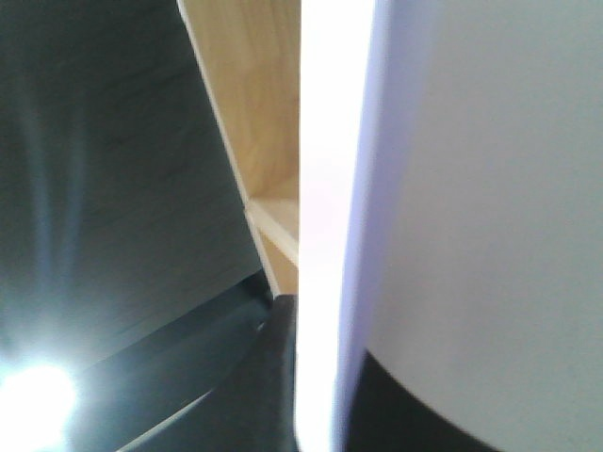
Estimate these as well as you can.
Measured from the camera, the paper at pixel 472,188 is nineteen centimetres away.
The direct distance between the paper at pixel 472,188 and the spot at 119,151 works out to one hundred centimetres.
Of the spot at 154,372 and the spot at 57,272, the one sitting further away is the spot at 154,372.
The camera sees the spot at 73,291 at a depth of one hundred twelve centimetres.
